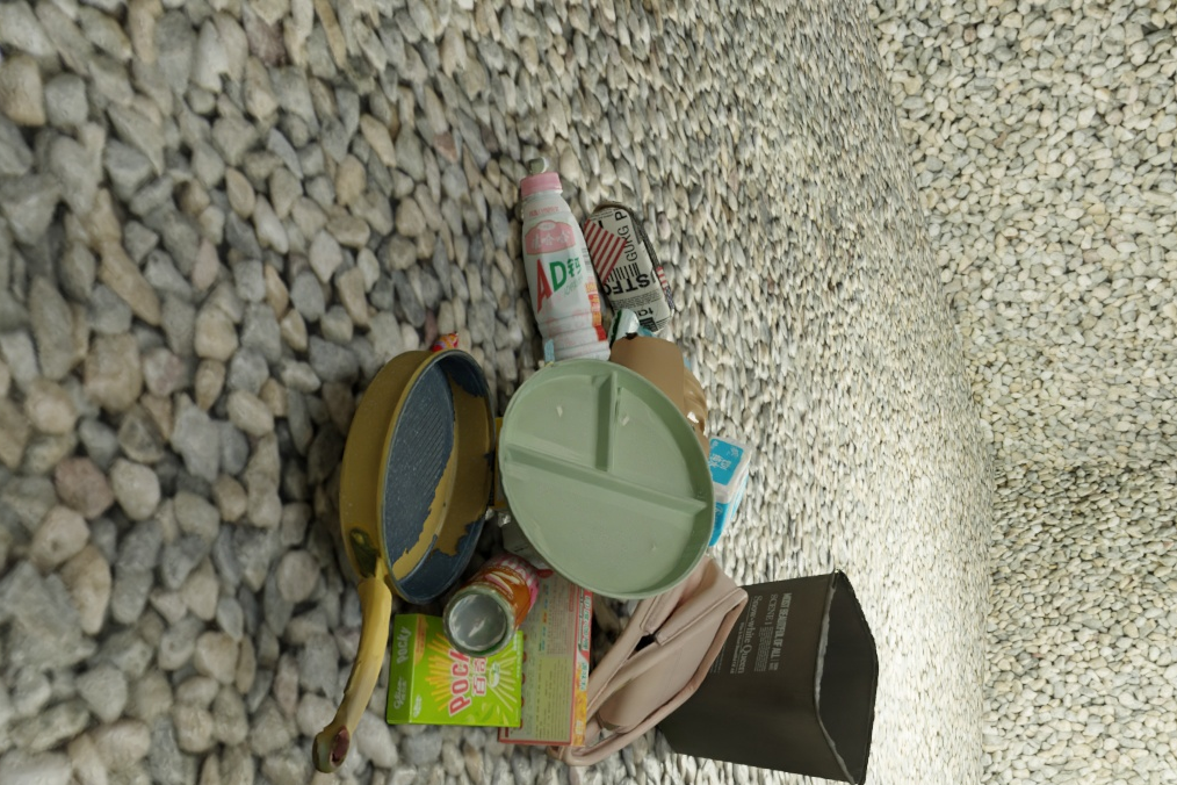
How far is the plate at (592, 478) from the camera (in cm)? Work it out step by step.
Edge pixels: (604, 360), (604, 595)
Real span ≈ 21.3 cm
Span in pixels = 595 - 360 = 235 px
Focal length ≈ 1070 px
Distance from the camera = focal length · real span / span in pixels = 1070 · 21.3 / 235 = 97.0 cm
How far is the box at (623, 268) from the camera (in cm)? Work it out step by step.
Edge pixels: (605, 202), (657, 336)
Real span ≈ 16.6 cm
Span in pixels = √((657 - 605)² + (336 - 202)²) = 144 px
Distance from the camera = focal length · real span / span in pixels = 1070 · 16.6 / 144 = 123.3 cm
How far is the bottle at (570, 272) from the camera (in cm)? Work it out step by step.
Edge pixels: (533, 160), (579, 358)
Real span ≈ 20.5 cm
Span in pixels = √((579 - 533)² + (358 - 160)²) = 203 px
Distance from the camera = focal length · real span / span in pixels = 1070 · 20.5 / 203 = 108.1 cm
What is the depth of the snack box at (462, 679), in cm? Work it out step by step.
Edge pixels: (388, 672), (523, 672)
Real span ≈ 11.3 cm
Span in pixels = 523 - 388 = 135 px
Distance from the camera = focal length · real span / span in pixels = 1070 · 11.3 / 135 = 89.6 cm
